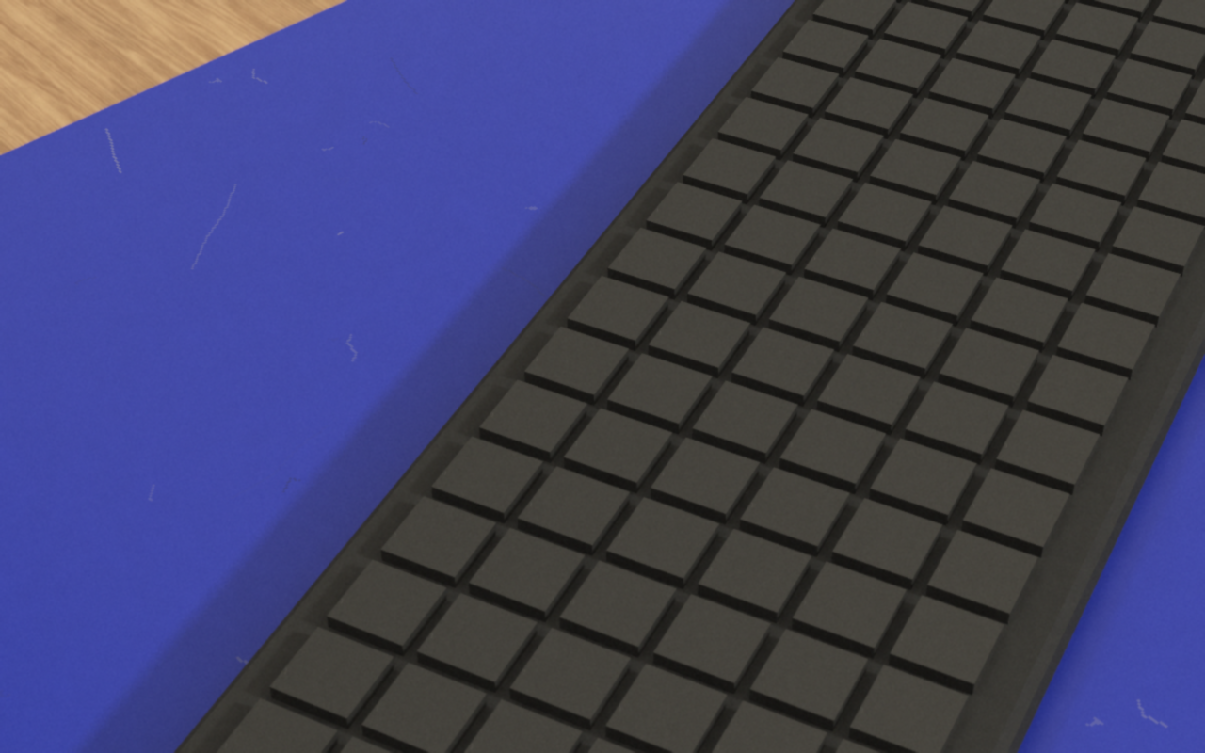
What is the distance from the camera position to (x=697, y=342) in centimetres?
47.2

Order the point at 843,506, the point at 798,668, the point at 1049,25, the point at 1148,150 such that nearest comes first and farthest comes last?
1. the point at 798,668
2. the point at 843,506
3. the point at 1148,150
4. the point at 1049,25

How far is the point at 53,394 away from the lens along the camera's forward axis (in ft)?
1.590

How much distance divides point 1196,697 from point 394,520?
154 mm

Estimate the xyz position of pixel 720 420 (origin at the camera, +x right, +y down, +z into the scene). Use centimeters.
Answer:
(2.4, 0.9, 45.4)

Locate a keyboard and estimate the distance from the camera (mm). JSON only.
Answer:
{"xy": [798, 416], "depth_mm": 459}

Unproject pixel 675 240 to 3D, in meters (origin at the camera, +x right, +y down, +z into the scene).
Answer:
(0.016, -0.030, 0.498)

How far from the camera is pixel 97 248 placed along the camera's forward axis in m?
0.523

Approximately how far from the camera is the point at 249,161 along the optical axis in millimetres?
548

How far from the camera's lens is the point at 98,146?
0.553 metres

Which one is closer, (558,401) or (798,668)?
(798,668)

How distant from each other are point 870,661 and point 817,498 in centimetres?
4.0

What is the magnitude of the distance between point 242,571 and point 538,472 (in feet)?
0.201

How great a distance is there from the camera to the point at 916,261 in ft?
1.615

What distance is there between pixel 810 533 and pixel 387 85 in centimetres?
20.0

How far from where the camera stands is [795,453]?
0.447 metres

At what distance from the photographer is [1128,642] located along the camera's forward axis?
43.2cm

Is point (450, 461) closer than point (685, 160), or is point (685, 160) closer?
point (450, 461)
